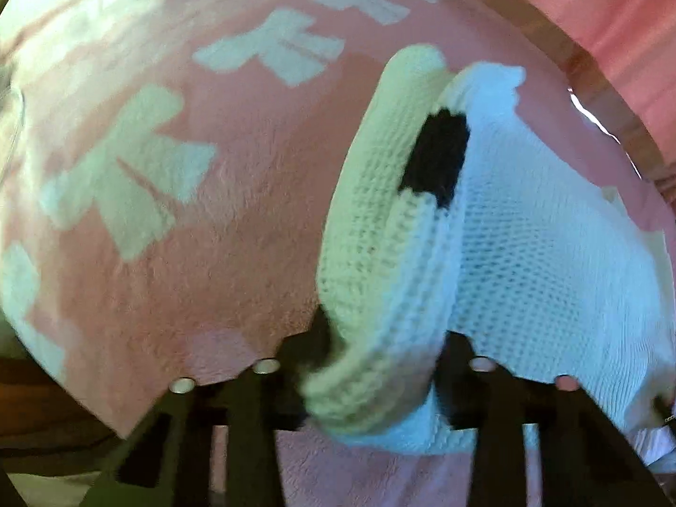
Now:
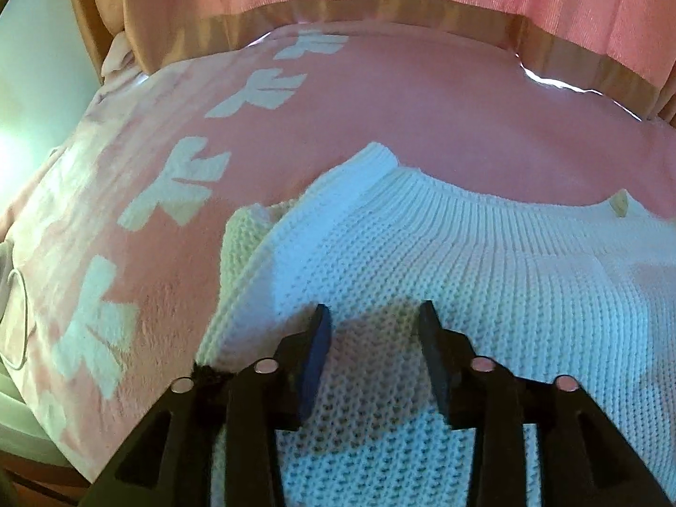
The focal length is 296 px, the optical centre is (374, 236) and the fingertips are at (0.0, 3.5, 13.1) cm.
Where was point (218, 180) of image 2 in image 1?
[332, 60]
